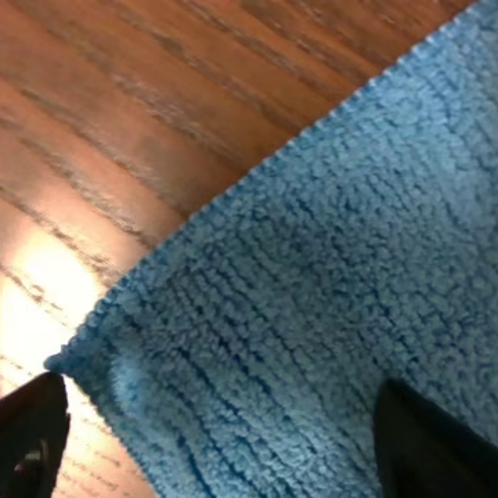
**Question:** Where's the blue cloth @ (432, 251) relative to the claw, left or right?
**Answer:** right

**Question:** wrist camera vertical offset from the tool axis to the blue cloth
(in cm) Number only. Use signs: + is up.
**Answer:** +3

